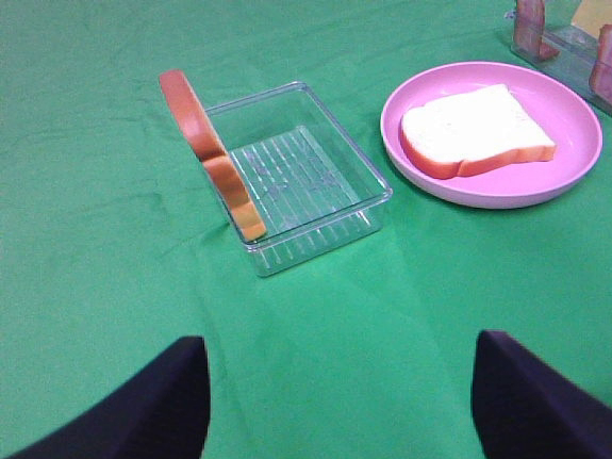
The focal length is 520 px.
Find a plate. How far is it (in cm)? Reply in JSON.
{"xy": [516, 185], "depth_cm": 49.6}
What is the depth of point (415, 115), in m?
0.542
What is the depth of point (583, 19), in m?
0.672
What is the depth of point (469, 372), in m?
0.382
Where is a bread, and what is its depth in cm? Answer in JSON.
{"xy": [469, 133], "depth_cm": 51.8}
